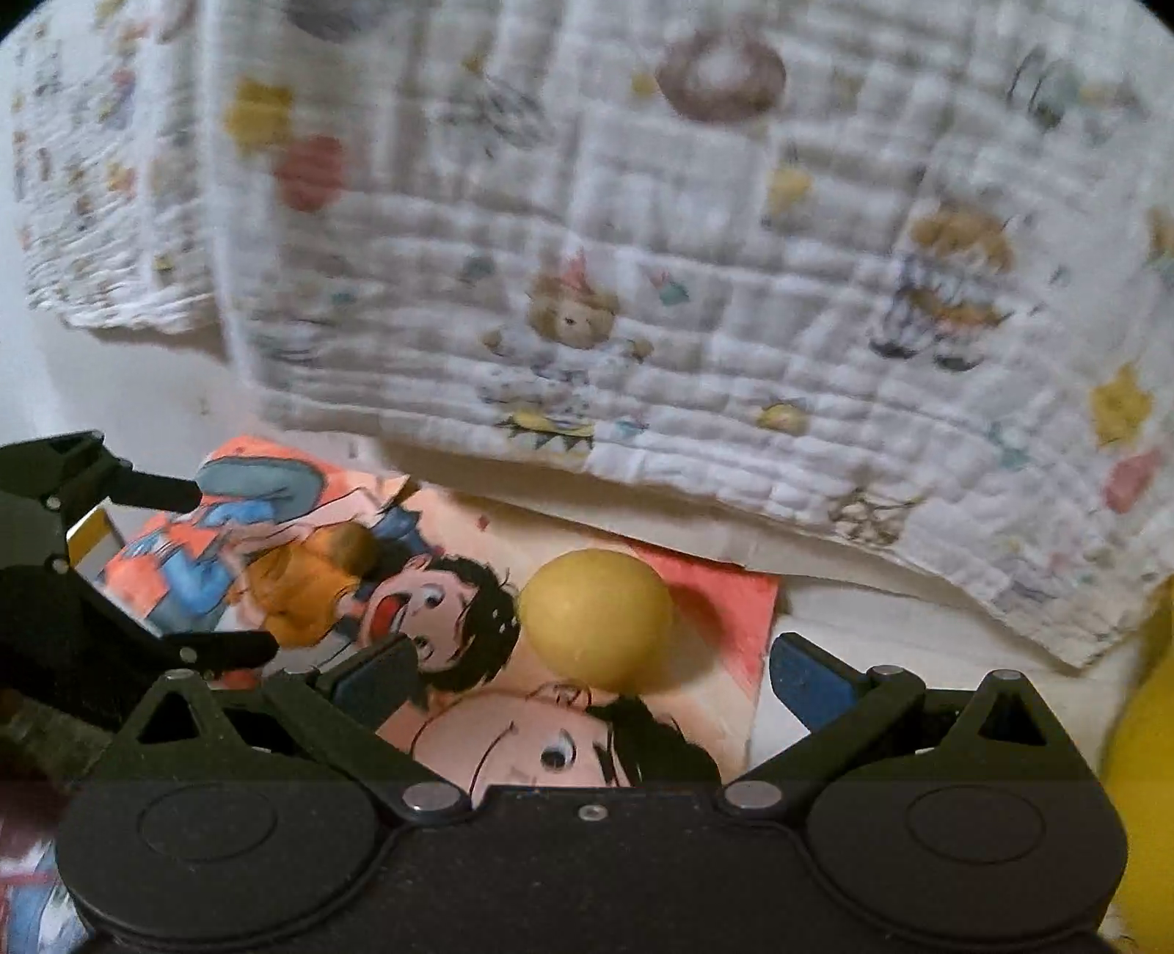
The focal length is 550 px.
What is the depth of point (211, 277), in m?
0.215
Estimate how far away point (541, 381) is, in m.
0.191
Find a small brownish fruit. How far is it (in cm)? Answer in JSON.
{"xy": [350, 547], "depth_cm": 25.3}
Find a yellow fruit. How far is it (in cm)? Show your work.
Location: (596, 615)
Edge pixels: (518, 607), (677, 632)
Size in the image = √((677 - 518)² + (632 - 607)²) = 161 px
Actual size ≈ 6.4 cm
Depth = focal length × actual size / size in the image = 550 × 6.4 / 161 = 21.9 cm
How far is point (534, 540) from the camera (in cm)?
27.5
